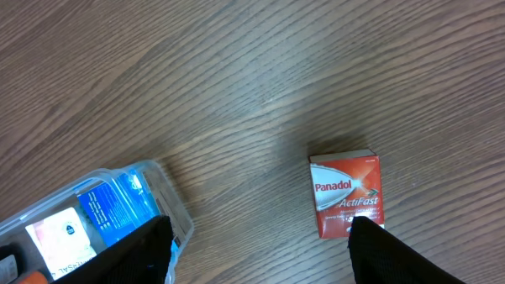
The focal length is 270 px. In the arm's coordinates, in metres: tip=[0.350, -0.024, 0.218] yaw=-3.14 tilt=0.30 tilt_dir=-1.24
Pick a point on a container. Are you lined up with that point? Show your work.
Container: pixel (133, 190)
Where the gripper would land: (276, 133)
Error right in the image ≈ -0.139 m
Error up in the image ≈ -0.049 m
Image right, in the arm's axes = (cos(yaw), sin(yaw)) = (cos(-3.14), sin(-3.14)) = (-1.000, -0.002)
Image up, in the arm's axes = (-sin(yaw), cos(yaw)) = (0.002, -1.000)
Move = error right × image right + error up × image up = -0.139 × (-1.000, -0.002) + (-0.049) × (0.002, -1.000) = (0.139, 0.049) m
Goal = tip + move = (0.350, -0.024) + (0.139, 0.049) = (0.489, 0.025) m
Distance to move = √(0.139² + 0.049²) = 0.147 m
Lined up (within 0.02 m)? 0.147 ≥ 0.02, so no
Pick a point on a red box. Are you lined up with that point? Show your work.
Red box: pixel (345, 171)
Where the gripper would land: (276, 133)
Error right in the image ≈ 0.074 m
Error up in the image ≈ -0.035 m
Image right, in the arm's axes = (cos(yaw), sin(yaw)) = (cos(-3.14), sin(-3.14)) = (-1.000, -0.002)
Image up, in the arm's axes = (-sin(yaw), cos(yaw)) = (0.002, -1.000)
Move = error right × image right + error up × image up = 0.074 × (-1.000, -0.002) + (-0.035) × (0.002, -1.000) = (-0.074, 0.035) m
Goal = tip + move = (0.350, -0.024) + (-0.074, 0.035) = (0.276, 0.011) m
Distance to move = √((-0.074)² + 0.035²) = 0.082 m
Lined up (within 0.02 m)? 0.082 ≥ 0.02, so no
